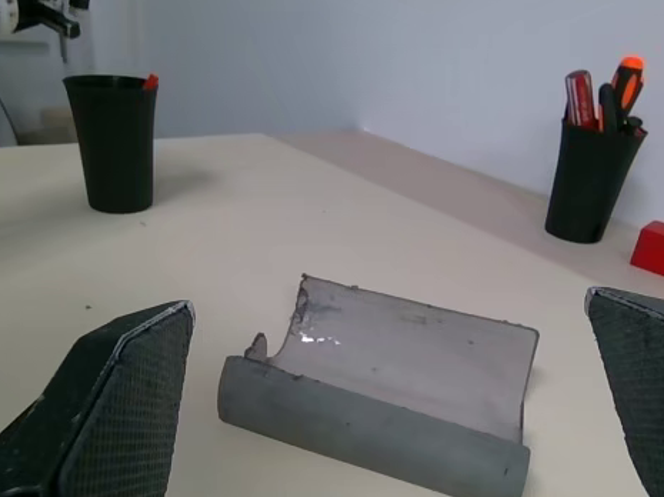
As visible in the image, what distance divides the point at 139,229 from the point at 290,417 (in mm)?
294

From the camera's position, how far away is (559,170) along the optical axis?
57.8 centimetres

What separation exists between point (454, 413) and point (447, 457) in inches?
2.27

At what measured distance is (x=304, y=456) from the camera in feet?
0.875

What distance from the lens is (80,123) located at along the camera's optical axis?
48.4 cm

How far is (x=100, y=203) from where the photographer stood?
524 mm

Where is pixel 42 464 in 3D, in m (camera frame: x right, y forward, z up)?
(-0.029, 0.055, -0.022)

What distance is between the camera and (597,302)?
93mm

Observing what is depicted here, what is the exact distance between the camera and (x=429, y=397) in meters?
0.313

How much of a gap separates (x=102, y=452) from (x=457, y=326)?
0.280 metres

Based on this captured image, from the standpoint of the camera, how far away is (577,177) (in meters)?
0.557

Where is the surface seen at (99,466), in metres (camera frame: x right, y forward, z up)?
(-0.027, 0.062, -0.025)

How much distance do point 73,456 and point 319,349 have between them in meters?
0.288

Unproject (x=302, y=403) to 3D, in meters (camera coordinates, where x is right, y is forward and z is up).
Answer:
(-0.014, 0.263, -0.074)

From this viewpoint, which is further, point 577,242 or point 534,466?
point 577,242

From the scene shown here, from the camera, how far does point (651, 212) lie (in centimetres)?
62.0

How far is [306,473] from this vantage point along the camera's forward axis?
0.840 feet

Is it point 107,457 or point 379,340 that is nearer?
point 107,457

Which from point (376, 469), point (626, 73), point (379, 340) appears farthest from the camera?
point (626, 73)

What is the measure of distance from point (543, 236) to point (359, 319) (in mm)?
325

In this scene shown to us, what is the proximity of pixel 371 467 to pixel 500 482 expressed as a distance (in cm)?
5.9

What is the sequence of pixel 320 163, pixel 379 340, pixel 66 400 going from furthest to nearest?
1. pixel 320 163
2. pixel 379 340
3. pixel 66 400

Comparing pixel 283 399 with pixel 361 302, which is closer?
pixel 283 399
